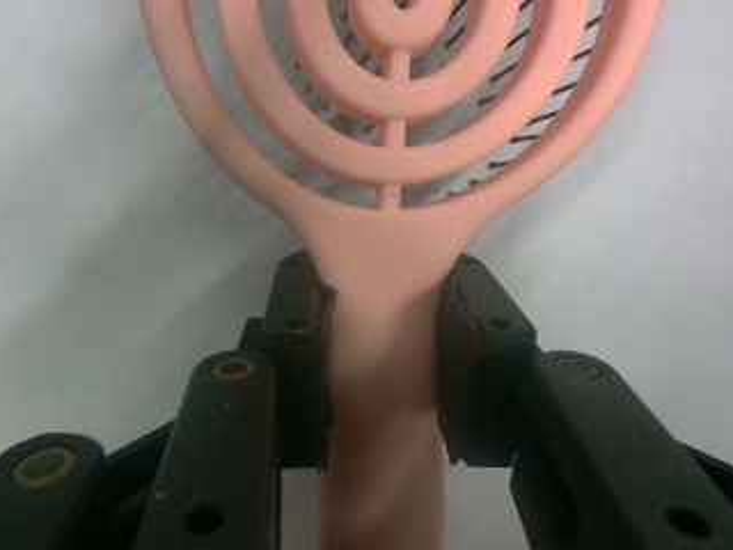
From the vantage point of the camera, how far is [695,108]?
4.47 inches

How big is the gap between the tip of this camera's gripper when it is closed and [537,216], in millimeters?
42

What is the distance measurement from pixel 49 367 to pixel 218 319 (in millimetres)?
44

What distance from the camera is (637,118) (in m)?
0.113

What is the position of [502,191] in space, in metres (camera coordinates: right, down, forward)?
(0.020, -0.012, 0.076)

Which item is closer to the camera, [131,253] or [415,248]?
[415,248]

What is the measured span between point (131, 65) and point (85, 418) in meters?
0.084

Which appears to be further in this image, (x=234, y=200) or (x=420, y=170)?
(x=234, y=200)

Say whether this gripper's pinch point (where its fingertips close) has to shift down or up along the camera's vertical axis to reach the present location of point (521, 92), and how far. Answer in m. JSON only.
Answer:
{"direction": "up", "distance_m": 0.033}

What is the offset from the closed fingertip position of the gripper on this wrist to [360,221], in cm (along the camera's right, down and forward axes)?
(-0.2, -1.5, -4.1)

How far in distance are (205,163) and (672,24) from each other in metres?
0.106

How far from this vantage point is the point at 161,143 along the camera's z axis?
0.110m

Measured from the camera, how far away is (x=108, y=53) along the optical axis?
0.352ft

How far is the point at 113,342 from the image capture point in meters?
0.115

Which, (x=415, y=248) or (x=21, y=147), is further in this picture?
(x=21, y=147)

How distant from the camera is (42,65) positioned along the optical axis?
0.107 metres

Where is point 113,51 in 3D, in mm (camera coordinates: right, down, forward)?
(-57, -50, 107)

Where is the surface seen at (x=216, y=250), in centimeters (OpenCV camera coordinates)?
(-3.5, -0.6, 11.3)

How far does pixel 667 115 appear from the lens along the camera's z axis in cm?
11.3

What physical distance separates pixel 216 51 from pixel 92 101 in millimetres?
33

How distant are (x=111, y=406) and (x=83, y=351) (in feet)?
0.049

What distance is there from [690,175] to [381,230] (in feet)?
0.269

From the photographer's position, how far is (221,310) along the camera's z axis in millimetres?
115

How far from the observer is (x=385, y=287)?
3.06 inches

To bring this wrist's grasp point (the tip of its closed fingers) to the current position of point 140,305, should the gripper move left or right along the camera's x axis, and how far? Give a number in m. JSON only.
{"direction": "left", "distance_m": 0.054}
